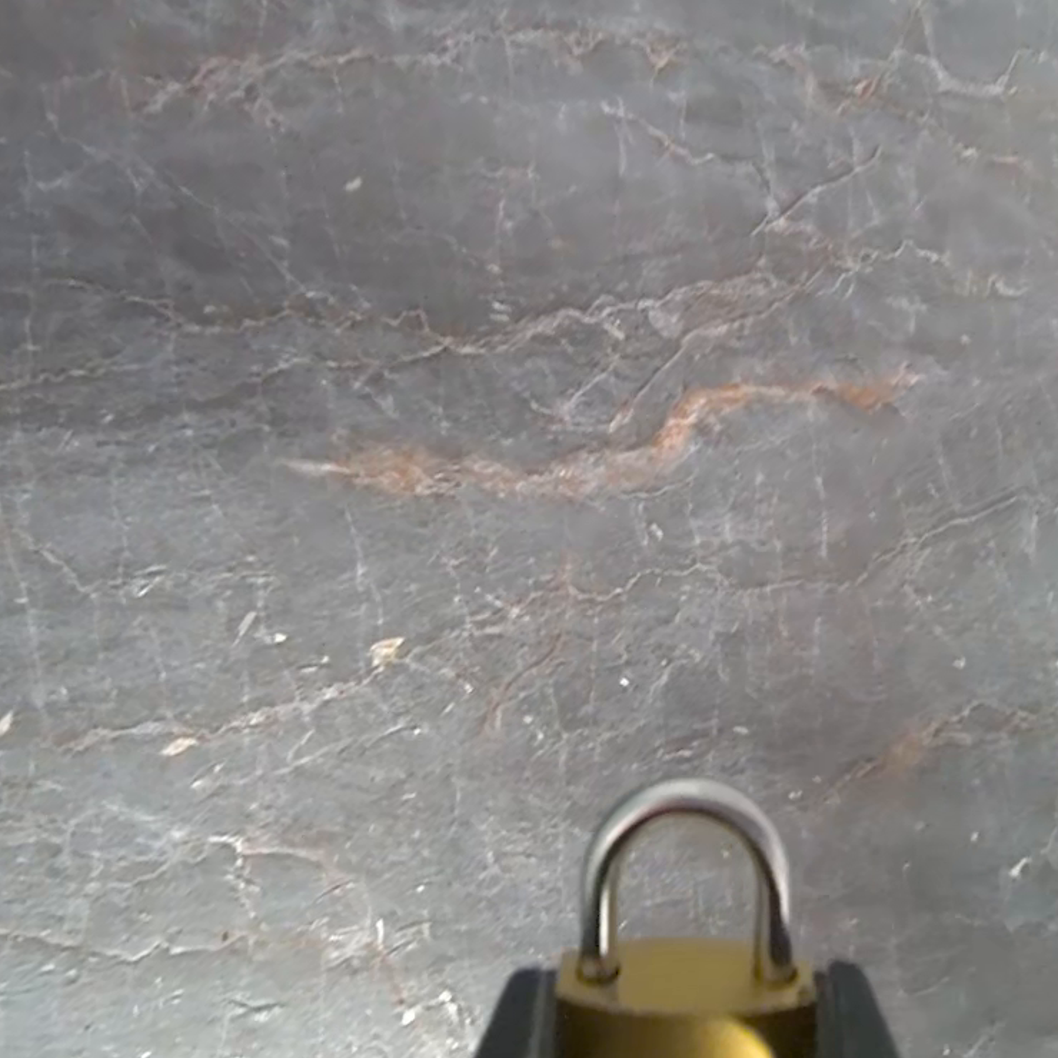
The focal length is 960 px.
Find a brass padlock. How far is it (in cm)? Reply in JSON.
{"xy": [685, 1021], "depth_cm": 8.1}
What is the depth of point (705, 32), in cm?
27.6
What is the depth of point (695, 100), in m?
0.273
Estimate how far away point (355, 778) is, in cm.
22.3
